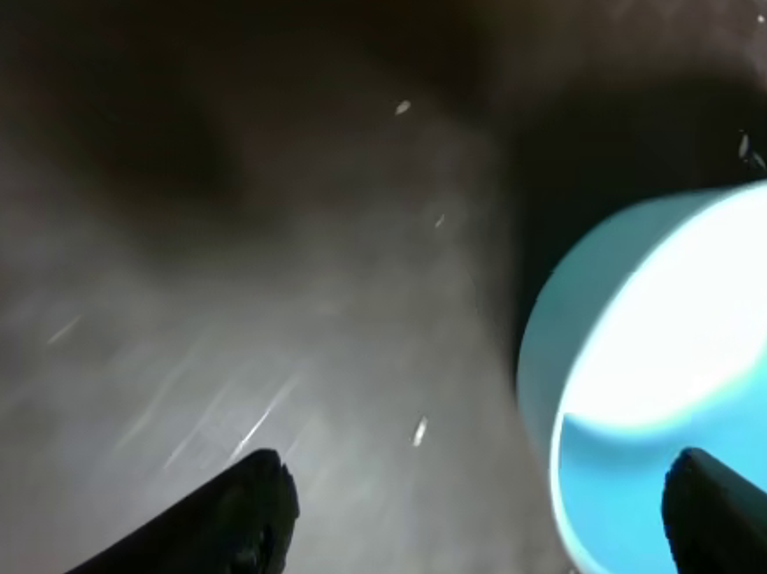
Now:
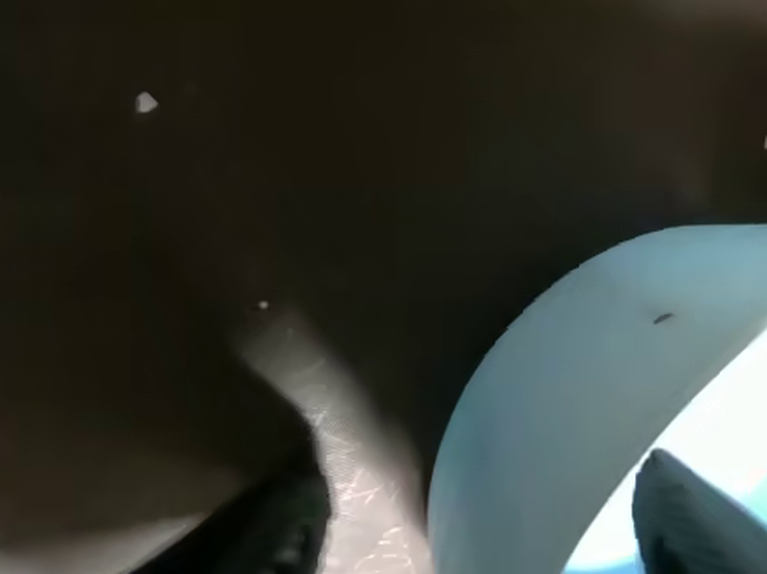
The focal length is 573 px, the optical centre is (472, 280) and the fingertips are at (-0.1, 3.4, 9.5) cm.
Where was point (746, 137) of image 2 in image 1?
[726, 147]
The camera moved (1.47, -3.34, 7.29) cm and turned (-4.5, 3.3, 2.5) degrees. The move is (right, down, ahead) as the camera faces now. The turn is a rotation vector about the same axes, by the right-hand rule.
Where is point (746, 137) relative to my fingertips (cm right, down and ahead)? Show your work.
Match in image 1: (726, 147)
Lens distortion: small
Corrected for the turn = (726, 147) rotated by (4.5, -3.3, -2.5) degrees = (686, 92)
Shift in x = 686 - 746 = -60 px
Pixels from centre = 686 - 472 = 214 px
Depth = (focal length * move right - pixels from centre * move ahead) / shift = (573 * 1.47 - 214 * 7.29) / (-60) = (842.31 - 1560.06) / (-60) = -717.75 / (-60) = 12.0 cm
Right of the camera = (x - centre x) * depth / focal length = (746 - 472) * 12.0 / 573 = 5.7 cm
Down from the camera = (y - centre y) * depth / focal length = (137 - 280) * 12.0 / 573 = -3.0 cm
Offset = (right, down, depth) - fingertips = (5.7, -3.0, 12.0) - (-0.1, 3.4, 9.5) = (5.8, -6.4, 2.5) cm
If I closed now, would that point be between the fingertips? no
